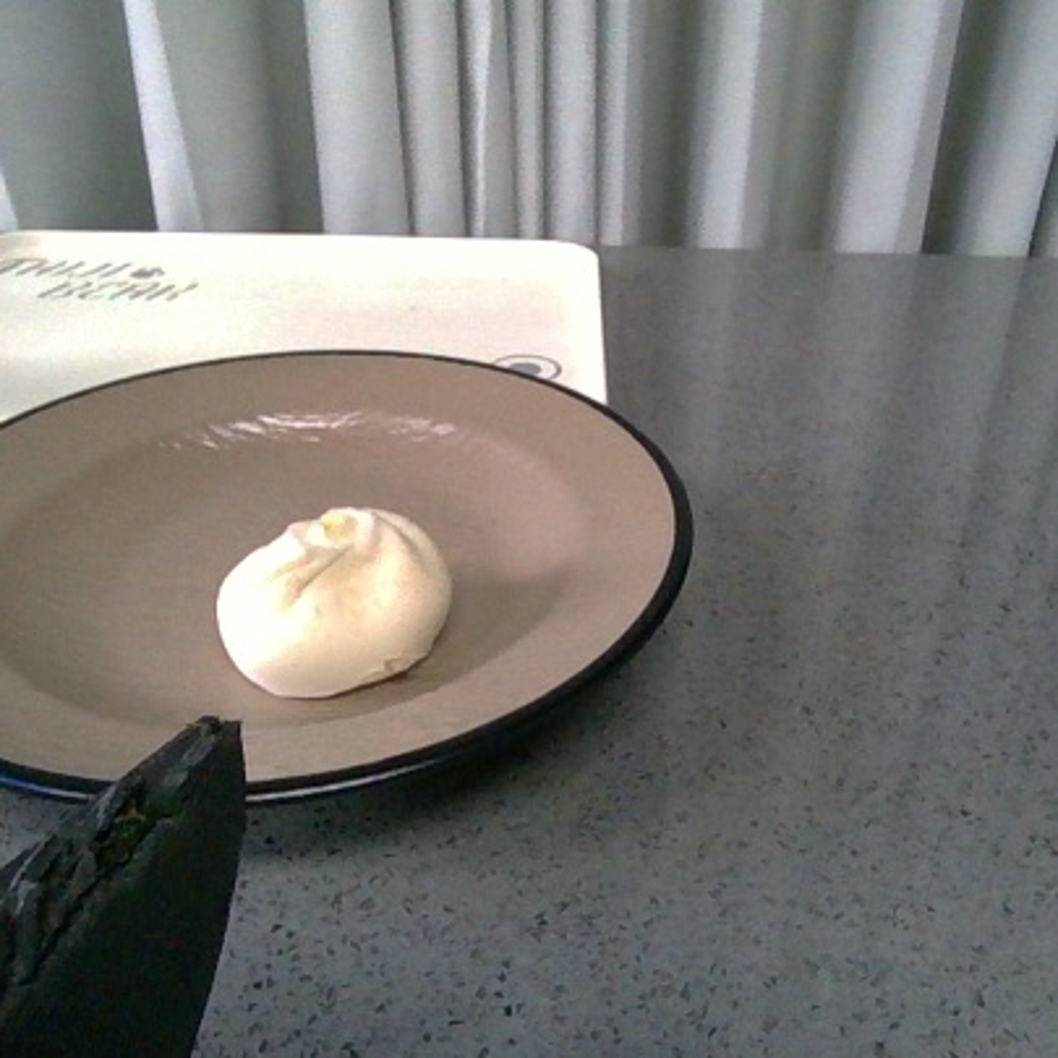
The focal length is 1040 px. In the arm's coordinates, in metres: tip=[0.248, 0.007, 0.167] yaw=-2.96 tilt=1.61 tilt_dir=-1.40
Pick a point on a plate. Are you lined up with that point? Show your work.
Plate: at (37, 583)
Spot straight below the gripper: below the image
Gap right in the image ~ -0.157 m
Gap up in the image ~ 0.171 m
Image right, in the arm's axes = (cos(yaw), sin(yaw)) = (cos(-2.96), sin(-2.96)) = (-0.984, -0.181)
Image up, in the arm's axes = (-sin(yaw), cos(yaw)) = (0.181, -0.984)
Move = gap right * image right + gap up * image up = -0.157 * (-0.984, -0.181) + 0.171 * (0.181, -0.984) = (0.185, -0.140) m
Target = tip + move = (0.248, 0.007) + (0.185, -0.140) = (0.433, -0.133) m
Distance to move = sqrt(0.185**2 + (-0.140)**2) = 0.232 m
Lined up (within 0.02 m)? 0.232 >= 0.02, so no
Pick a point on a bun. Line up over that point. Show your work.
Bun: at (335, 599)
Spot straight below the gripper: below the image
Gap right in the image ~ -0.062 m
Gap up in the image ~ 0.131 m
Image right, in the arm's axes = (cos(yaw), sin(yaw)) = (cos(-2.96), sin(-2.96)) = (-0.984, -0.181)
Image up, in the arm's axes = (-sin(yaw), cos(yaw)) = (0.181, -0.984)
Move = gap right * image right + gap up * image up = -0.062 * (-0.984, -0.181) + 0.131 * (0.181, -0.984) = (0.085, -0.118) m
Target = tip + move = (0.248, 0.007) + (0.085, -0.118) = (0.333, -0.111) m
Distance to move = sqrt(0.085**2 + (-0.118)**2) = 0.145 m
Lined up before the move (within 0.02 m)? 0.145 >= 0.02, so no
